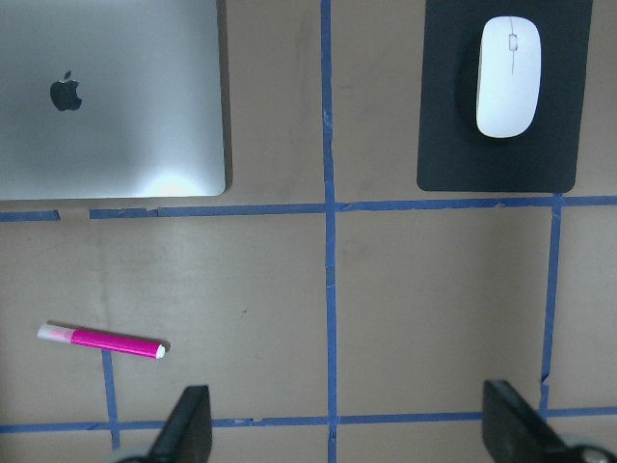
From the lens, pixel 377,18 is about 440 mm away.
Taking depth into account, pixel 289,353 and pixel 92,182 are 273 mm apart.
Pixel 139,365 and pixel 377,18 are 442 mm apart.
